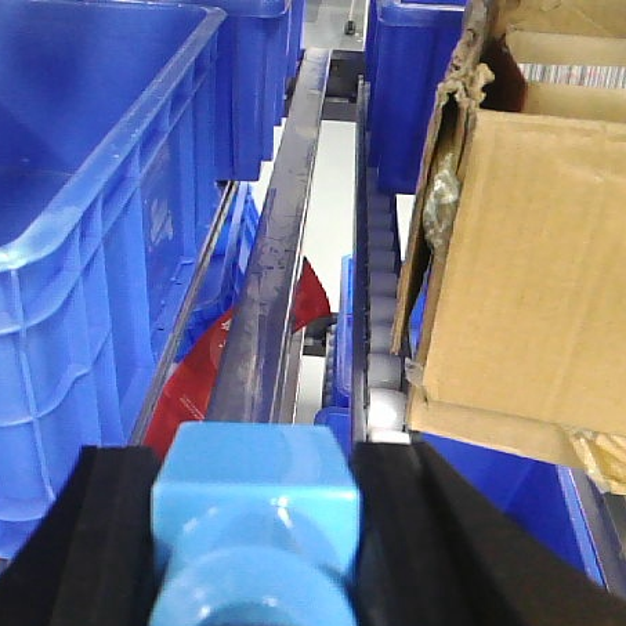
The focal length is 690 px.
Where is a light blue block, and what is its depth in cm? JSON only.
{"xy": [248, 485], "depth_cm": 9.4}
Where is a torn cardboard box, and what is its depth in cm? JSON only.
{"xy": [557, 264], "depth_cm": 29.6}
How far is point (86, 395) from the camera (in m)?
0.303
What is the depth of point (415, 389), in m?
0.364
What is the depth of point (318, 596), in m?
0.081
